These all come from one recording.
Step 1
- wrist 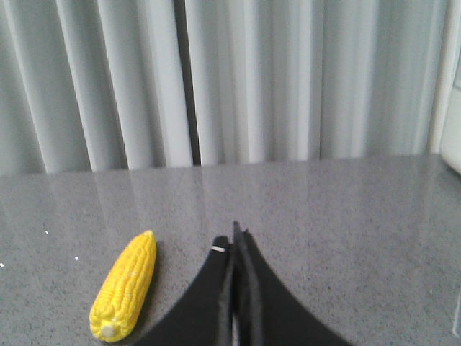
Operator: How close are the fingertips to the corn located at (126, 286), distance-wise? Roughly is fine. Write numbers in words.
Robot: twelve inches
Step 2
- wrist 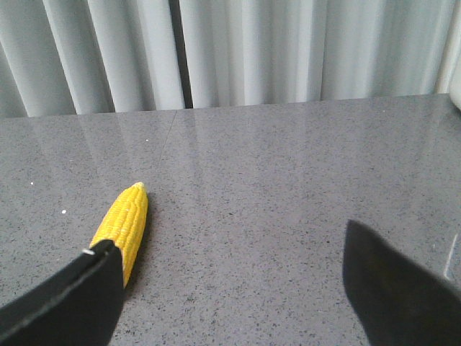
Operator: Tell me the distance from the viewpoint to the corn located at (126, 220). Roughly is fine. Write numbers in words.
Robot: sixteen inches
